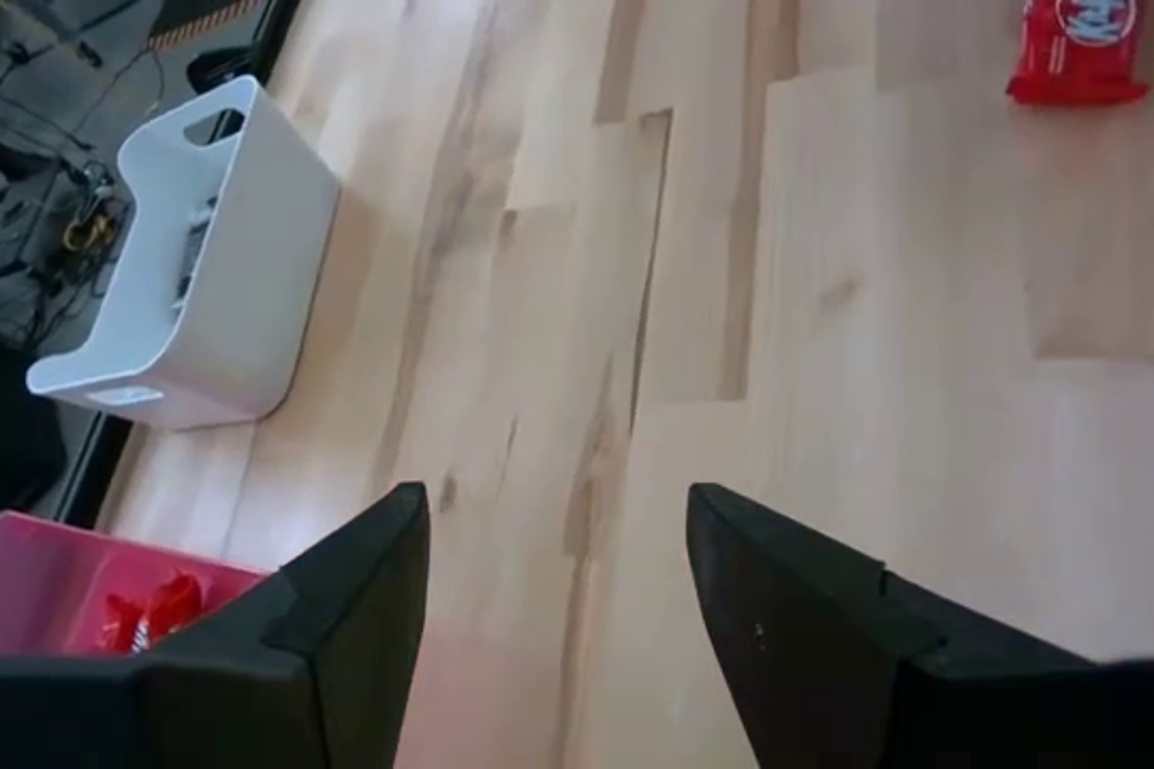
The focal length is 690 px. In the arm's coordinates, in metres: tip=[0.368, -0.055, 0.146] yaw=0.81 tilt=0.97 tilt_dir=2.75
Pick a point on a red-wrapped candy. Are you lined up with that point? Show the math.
Red-wrapped candy: at (1078, 60)
Going straight down, the gripper lands at: (745, 654)
Offset right in the picture ≈ 0.146 m
Offset up in the picture ≈ 0.175 m
Picture right, in the arm's axes = (cos(yaw), sin(yaw)) = (cos(0.81), sin(0.81)) = (0.689, 0.724)
Picture up, in the arm's axes = (-sin(yaw), cos(yaw)) = (-0.724, 0.689)
Move = offset right × picture right + offset up × picture up = 0.146 × (0.689, 0.724) + 0.175 × (-0.724, 0.689) = (-0.026, 0.226) m
Goal = tip + move = (0.368, -0.055) + (-0.026, 0.226) = (0.342, 0.171) m
Distance to move = √((-0.026)² + 0.226²) = 0.227 m
Lined up (within 0.02 m)? 0.227 ≥ 0.02, so no
